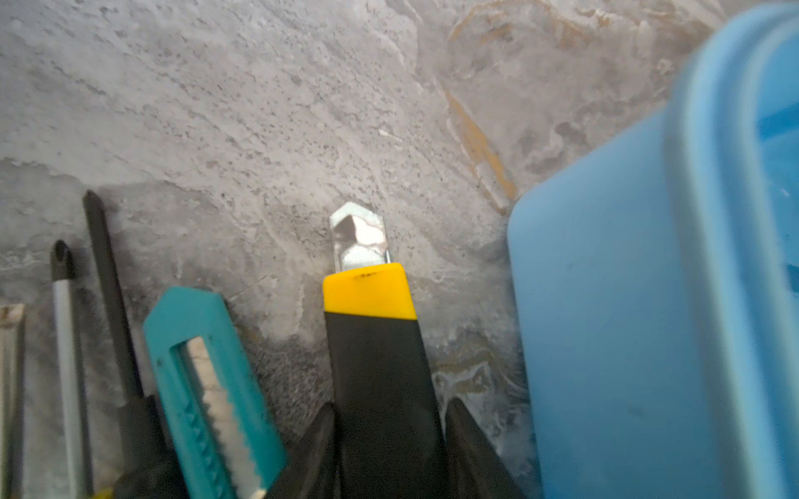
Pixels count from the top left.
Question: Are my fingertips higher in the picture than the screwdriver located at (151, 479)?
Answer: yes

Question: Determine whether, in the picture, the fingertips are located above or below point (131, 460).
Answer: above

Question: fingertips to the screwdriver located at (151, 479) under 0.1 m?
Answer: yes

